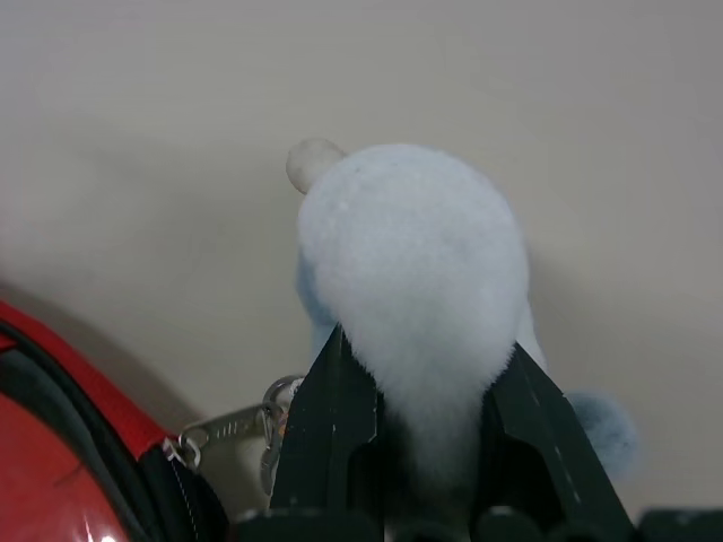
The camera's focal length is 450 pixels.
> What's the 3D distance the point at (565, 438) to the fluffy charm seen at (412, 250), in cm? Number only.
3.3
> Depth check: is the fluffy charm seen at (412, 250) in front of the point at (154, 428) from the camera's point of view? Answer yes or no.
yes
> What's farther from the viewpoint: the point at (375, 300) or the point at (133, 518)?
point at (133, 518)
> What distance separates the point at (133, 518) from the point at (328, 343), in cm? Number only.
7.2
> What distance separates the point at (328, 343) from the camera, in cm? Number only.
7.1
